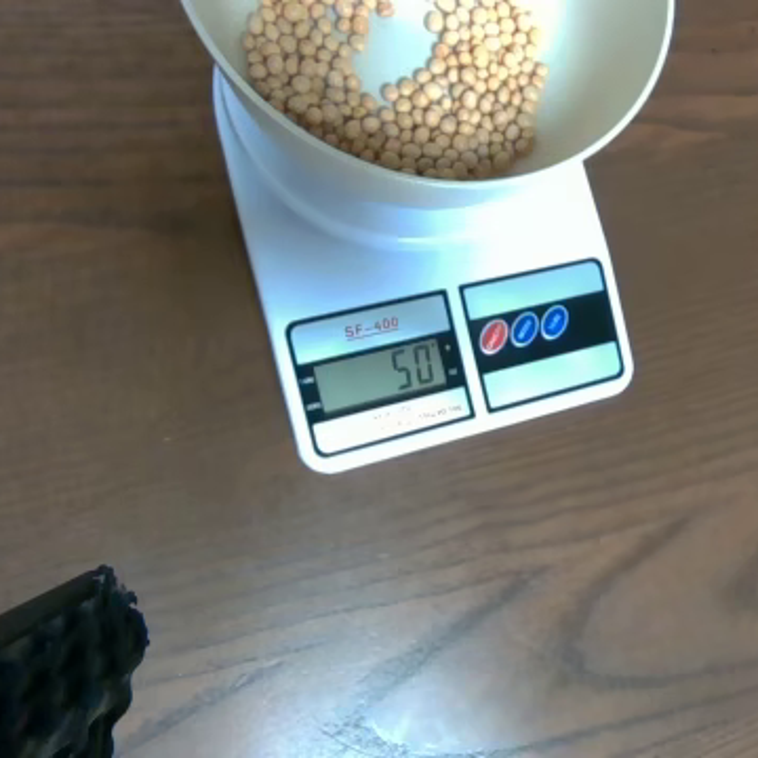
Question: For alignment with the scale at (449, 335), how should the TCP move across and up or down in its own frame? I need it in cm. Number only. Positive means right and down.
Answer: -0.8, 3.7

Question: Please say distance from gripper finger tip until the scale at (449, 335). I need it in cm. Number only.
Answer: 19.8

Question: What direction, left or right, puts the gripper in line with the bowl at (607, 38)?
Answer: right

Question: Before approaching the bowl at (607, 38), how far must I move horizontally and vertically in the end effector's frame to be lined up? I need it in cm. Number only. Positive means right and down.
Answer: 5.2, -7.5

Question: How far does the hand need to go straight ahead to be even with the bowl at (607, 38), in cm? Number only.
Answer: 21.5

